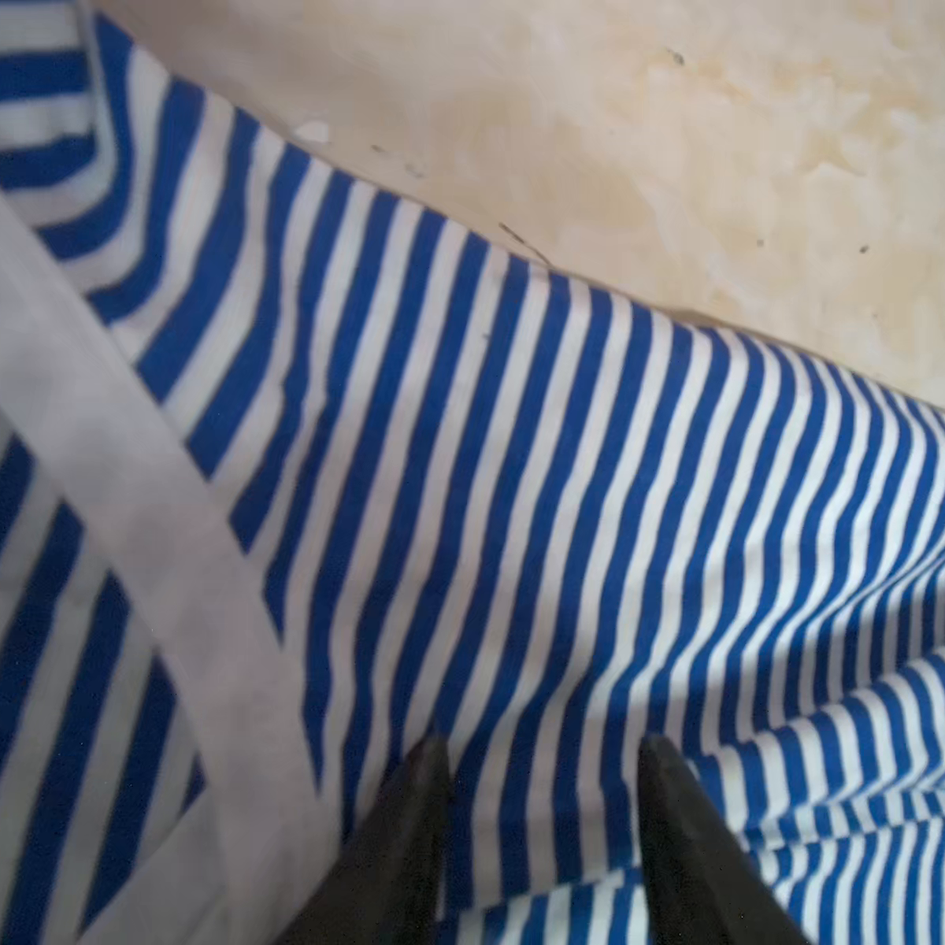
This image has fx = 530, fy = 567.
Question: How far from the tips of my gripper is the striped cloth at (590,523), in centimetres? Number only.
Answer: 5

